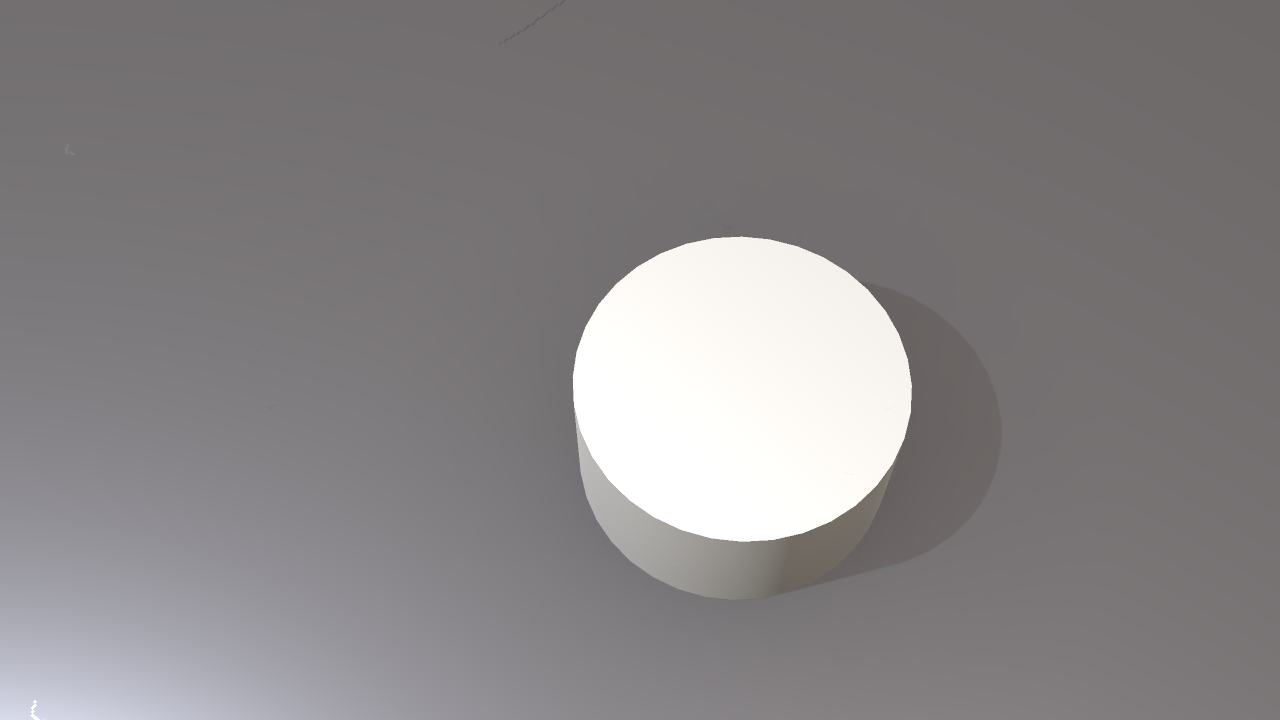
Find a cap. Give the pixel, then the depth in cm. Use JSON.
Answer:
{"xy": [739, 415], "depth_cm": 23.5}

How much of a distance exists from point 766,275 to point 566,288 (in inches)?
1.80

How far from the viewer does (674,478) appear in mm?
230

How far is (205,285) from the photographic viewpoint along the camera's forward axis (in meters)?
0.28

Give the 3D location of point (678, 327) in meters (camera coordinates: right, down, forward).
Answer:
(0.006, -0.005, 0.242)

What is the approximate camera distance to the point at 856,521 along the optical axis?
0.24m

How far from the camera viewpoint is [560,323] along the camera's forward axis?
0.897 feet

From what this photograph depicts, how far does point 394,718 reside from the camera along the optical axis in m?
0.24

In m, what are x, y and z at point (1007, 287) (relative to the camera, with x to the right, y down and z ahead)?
(0.066, -0.013, 0.276)

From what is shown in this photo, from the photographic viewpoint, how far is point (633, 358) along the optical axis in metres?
0.24

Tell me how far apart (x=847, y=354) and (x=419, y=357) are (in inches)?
3.07

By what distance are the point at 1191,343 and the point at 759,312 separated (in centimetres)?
8.4

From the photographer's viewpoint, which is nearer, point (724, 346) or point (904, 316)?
point (724, 346)

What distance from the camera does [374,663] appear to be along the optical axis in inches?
9.67

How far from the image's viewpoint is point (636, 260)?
0.916 ft

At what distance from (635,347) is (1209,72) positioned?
13.7 cm

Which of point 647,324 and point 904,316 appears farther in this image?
point 904,316

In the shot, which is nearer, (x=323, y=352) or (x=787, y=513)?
(x=787, y=513)
